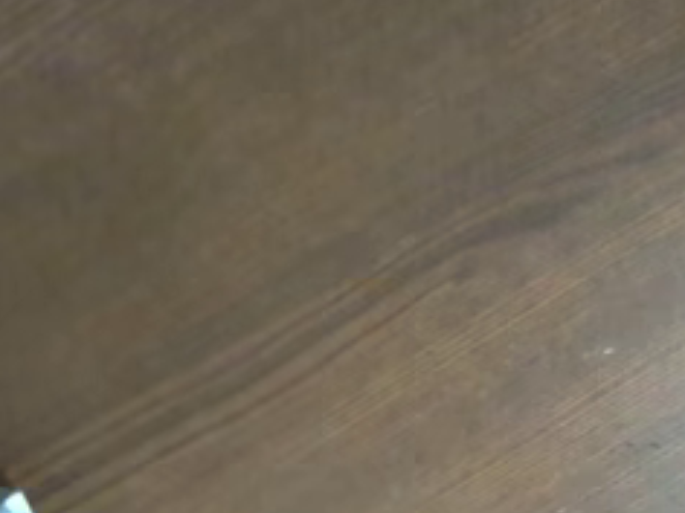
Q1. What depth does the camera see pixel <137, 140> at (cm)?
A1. approx. 40.8 centimetres

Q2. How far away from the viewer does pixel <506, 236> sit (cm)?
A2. approx. 39.1 centimetres

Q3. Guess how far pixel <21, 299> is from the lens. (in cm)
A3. approx. 41.7 centimetres

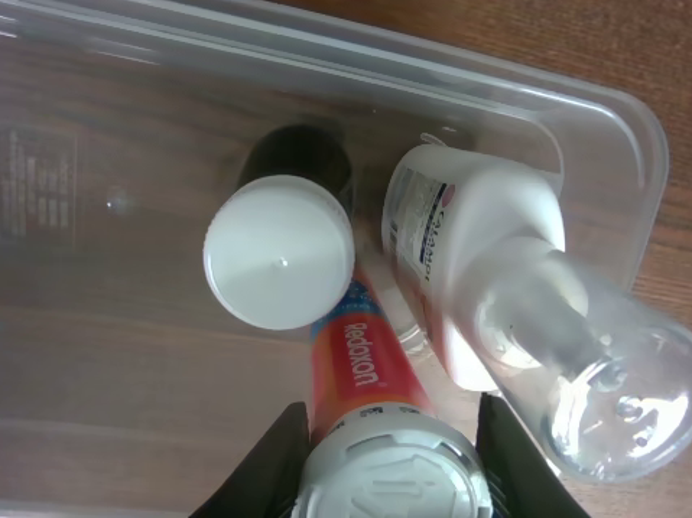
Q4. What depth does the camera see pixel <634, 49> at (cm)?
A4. approx. 19.6 centimetres

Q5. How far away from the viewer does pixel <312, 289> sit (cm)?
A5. approx. 9.4 centimetres

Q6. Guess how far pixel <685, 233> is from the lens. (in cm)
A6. approx. 22.2 centimetres

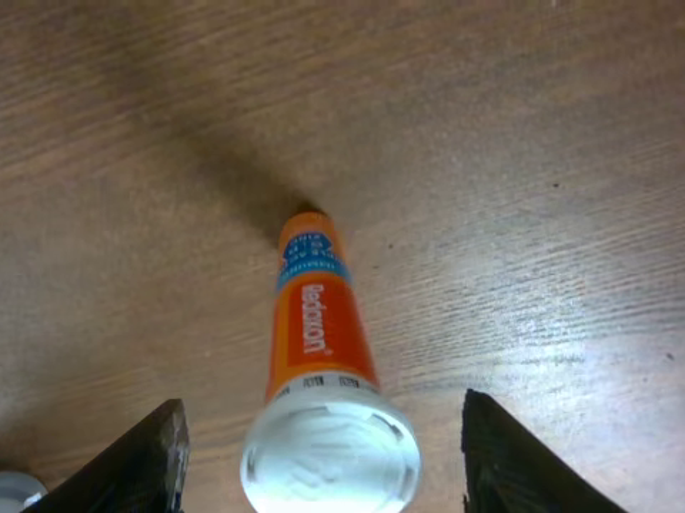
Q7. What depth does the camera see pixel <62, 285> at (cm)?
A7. approx. 20.9 centimetres

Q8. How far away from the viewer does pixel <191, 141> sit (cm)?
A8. approx. 19.2 centimetres

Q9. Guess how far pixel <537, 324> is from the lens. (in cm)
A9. approx. 24.1 centimetres

